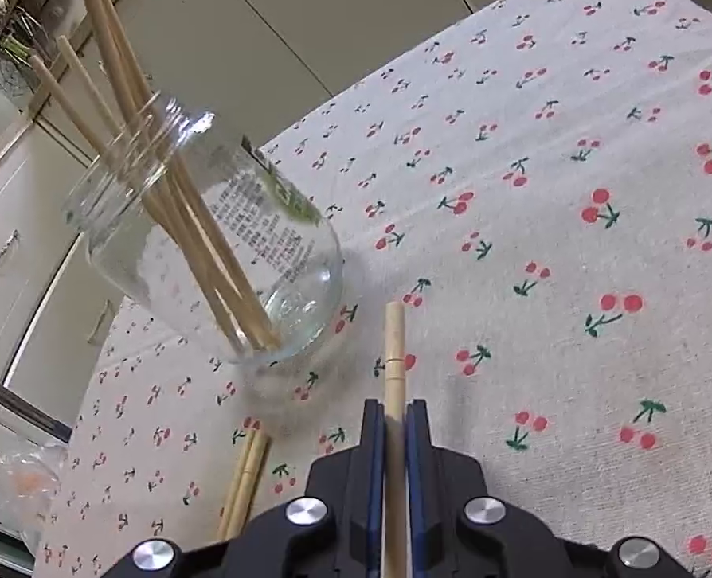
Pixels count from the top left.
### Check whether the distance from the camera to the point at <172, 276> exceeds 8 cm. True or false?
true

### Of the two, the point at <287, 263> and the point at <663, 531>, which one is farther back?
the point at <287, 263>

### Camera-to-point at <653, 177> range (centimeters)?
about 14.4 cm

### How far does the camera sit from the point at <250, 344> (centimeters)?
about 21.2 cm

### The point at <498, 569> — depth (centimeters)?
about 6.6 cm

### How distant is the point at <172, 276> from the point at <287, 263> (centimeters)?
about 4.7 cm

